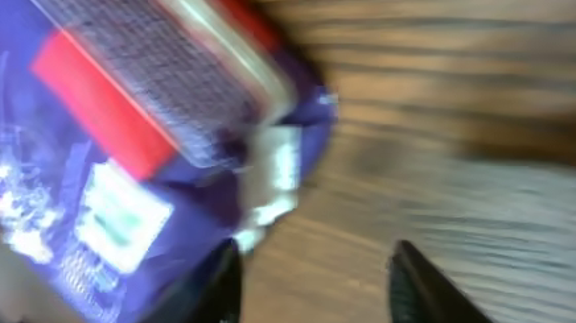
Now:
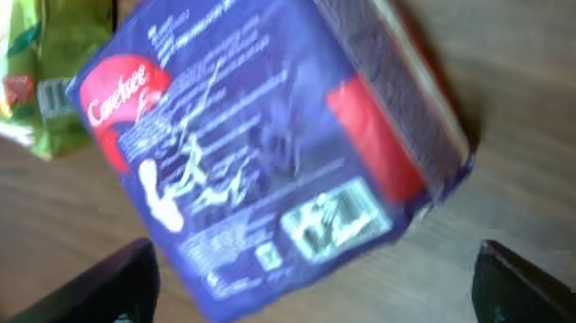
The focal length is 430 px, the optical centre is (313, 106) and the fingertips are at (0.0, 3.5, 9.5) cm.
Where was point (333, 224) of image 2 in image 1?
[109, 222]
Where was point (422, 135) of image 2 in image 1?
[178, 78]
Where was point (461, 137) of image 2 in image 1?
[274, 70]
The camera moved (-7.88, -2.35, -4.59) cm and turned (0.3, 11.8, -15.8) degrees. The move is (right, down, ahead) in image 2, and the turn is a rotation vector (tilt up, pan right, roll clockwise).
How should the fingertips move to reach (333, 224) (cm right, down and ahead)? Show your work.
Same point in image 1: (109, 222)
Lens distortion: small
Without the rotation = (109, 222) rotated by (-0.3, -11.8, 15.8) degrees = (-42, 159)
Shift in x = -42 - 333 = -375 px
Pixels from centre = -42 - 313 = -355 px
Depth = (focal length * move right - pixels from centre * move ahead) / shift = (430 * (-7.88) - (-355) * (-4.59)) / (-375) = (-3388.4 - 1629.45) / (-375) = -5017.85 / (-375) = 13.4 cm
Right of the camera = (x - centre x) * depth / focal length = (333 - 313) * 13.4 / 430 = 0.6 cm
Down from the camera = (y - centre y) * depth / focal length = (224 - 106) * 13.4 / 430 = 3.7 cm
Offset = (right, down, depth) - fingertips = (0.6, 3.7, 13.4) - (0.0, 3.5, 9.5) = (0.6, 0.2, 3.9) cm
Between the fingers? no
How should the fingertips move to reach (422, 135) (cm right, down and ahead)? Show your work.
Same point in image 1: (178, 78)
Lens distortion: small
Without the rotation = (178, 78) rotated by (-0.3, -11.8, 15.8) degrees = (88, 26)
Shift in x = 88 - 422 = -334 px
Pixels from centre = 88 - 313 = -225 px
Depth = (focal length * move right - pixels from centre * move ahead) / shift = (430 * (-7.88) - (-225) * (-4.59)) / (-334) = (-3388.4 - 1032.75) / (-334) = -4421.15 / (-334) = 13.2 cm
Right of the camera = (x - centre x) * depth / focal length = (422 - 313) * 13.2 / 430 = 3.3 cm
Down from the camera = (y - centre y) * depth / focal length = (135 - 106) * 13.2 / 430 = 0.9 cm
Offset = (right, down, depth) - fingertips = (3.3, 0.9, 13.2) - (0.0, 3.5, 9.5) = (3.3, -2.6, 3.7) cm
Between the fingers? no
